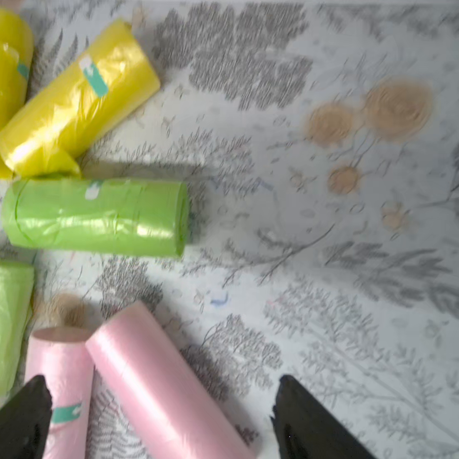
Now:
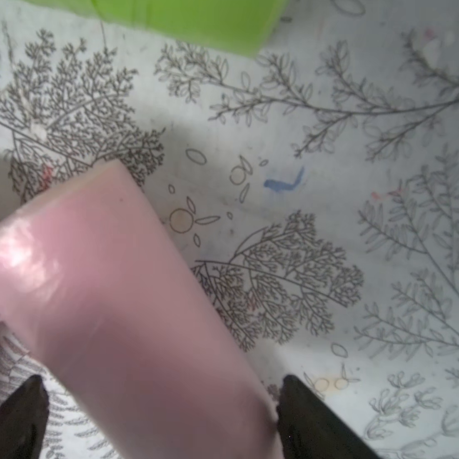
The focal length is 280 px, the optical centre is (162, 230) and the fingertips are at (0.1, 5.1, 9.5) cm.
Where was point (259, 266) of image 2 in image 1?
[218, 346]
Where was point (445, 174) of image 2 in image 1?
[303, 287]
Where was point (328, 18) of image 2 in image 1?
[220, 231]
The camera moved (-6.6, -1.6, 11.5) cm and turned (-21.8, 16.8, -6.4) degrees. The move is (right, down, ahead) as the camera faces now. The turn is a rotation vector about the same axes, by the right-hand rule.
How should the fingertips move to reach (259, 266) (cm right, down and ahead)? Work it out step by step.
In image 1: (218, 346)
Lens distortion: small
Corrected for the turn = (218, 346) rotated by (21.8, -16.8, 6.4) degrees = (127, 233)
Disparity in x = 127 - 259 = -132 px
Pixels from centre = 127 - 162 = -35 px
Depth = (focal length * move right - pixels from centre * move ahead) / disparity = (280 * (-6.6) - (-35) * 11.5) / (-132) = (-1848 - (-402.5)) / (-132) = -1445.5 / (-132) = 11.0 cm
Right of the camera = (x - centre x) * depth / focal length = (259 - 162) * 11.0 / 280 = 3.8 cm
Down from the camera = (y - centre y) * depth / focal length = (266 - 230) * 11.0 / 280 = 1.4 cm
Offset = (right, down, depth) - fingertips = (3.8, 1.4, 11.0) - (0.1, 5.1, 9.5) = (3.7, -3.7, 1.5) cm
Between the fingers? no
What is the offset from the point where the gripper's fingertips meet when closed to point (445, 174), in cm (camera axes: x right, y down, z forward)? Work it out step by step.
In image 1: (303, 287)
Lens distortion: small
Corrected for the turn = (303, 287) rotated by (21.8, -16.8, 6.4) degrees = (209, 188)
Disparity in x = 209 - 445 = -236 px
Pixels from centre = 209 - 162 = 47 px
Depth = (focal length * move right - pixels from centre * move ahead) / disparity = (280 * (-6.6) - 47 * 11.5) / (-236) = (-1848 - 540.5) / (-236) = -2388.5 / (-236) = 10.1 cm
Right of the camera = (x - centre x) * depth / focal length = (445 - 162) * 10.1 / 280 = 10.2 cm
Down from the camera = (y - centre y) * depth / focal length = (174 - 230) * 10.1 / 280 = -2.0 cm
Offset = (right, down, depth) - fingertips = (10.2, -2.0, 10.1) - (0.1, 5.1, 9.5) = (10.1, -7.1, 0.6) cm
Between the fingers? no
